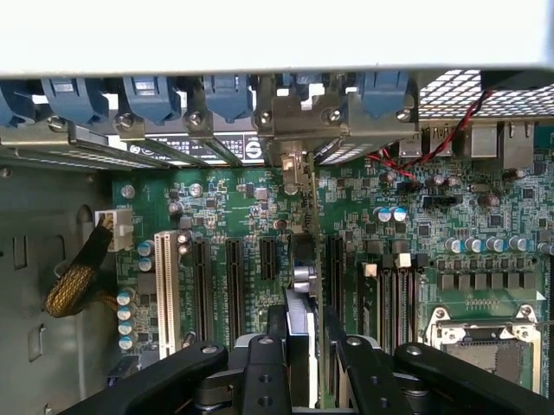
<question>Determine whether the gpu @ <305, 258> or the motherboard @ <251, 216> is closer to the camera. Reply in plain English.</question>
<answer>The gpu is the nearer one.</answer>
<question>For this image, is the camera closer to the spot at <15, 191> or not, when compared with the spot at <174, 206>? Reply YES or NO.</question>
<answer>YES.</answer>
<question>Going by depth from the camera, is the spot at <51, 126> the nearer one relative to the spot at <269, 176>? Reply YES or NO.</question>
<answer>YES.</answer>
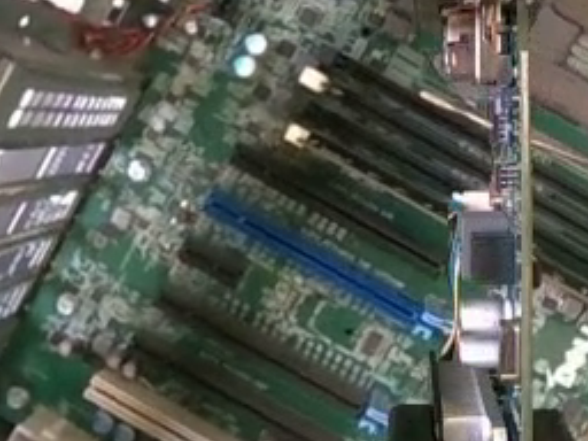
<question>Determine whether the gpu @ <490, 285> or the spot at <127, 306> is closer to the camera. Reply in plain English.</question>
<answer>The gpu @ <490, 285> is the nearer one.</answer>
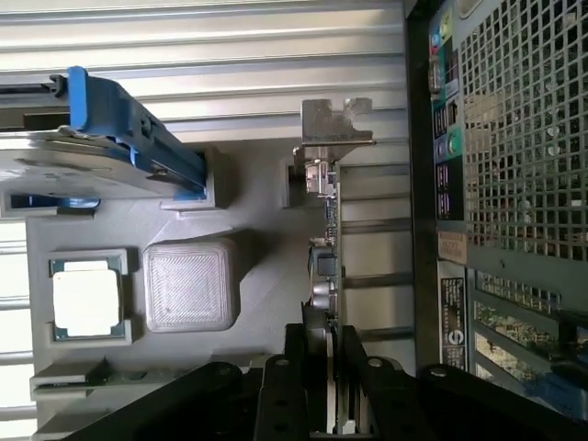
<question>Determine whether the spot at <170, 308> or the spot at <467, 141> is closer to the camera. Reply in plain English.</question>
<answer>The spot at <170, 308> is the nearer one.</answer>
